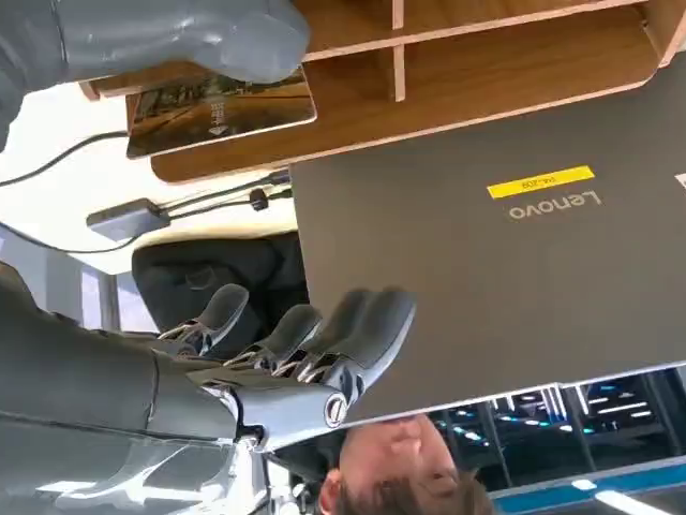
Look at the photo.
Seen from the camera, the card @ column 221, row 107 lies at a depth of 0.140m.
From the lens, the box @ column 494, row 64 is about 0.189m away.
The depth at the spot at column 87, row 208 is 0.457m.
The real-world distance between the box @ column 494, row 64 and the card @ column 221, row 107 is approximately 0.113m.
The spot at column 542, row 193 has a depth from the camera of 0.356m.
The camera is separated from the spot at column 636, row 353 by 0.278m.
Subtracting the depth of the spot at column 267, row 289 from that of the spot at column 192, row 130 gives -0.511m.
